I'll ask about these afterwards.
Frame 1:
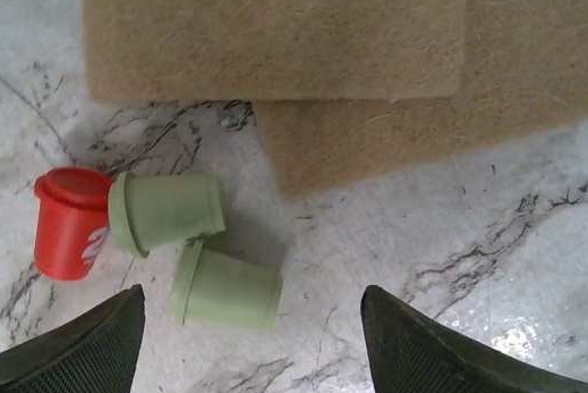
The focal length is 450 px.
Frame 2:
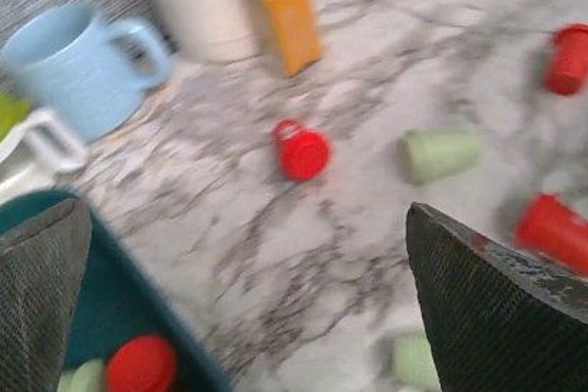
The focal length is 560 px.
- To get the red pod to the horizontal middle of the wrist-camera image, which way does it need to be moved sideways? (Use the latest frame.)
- left
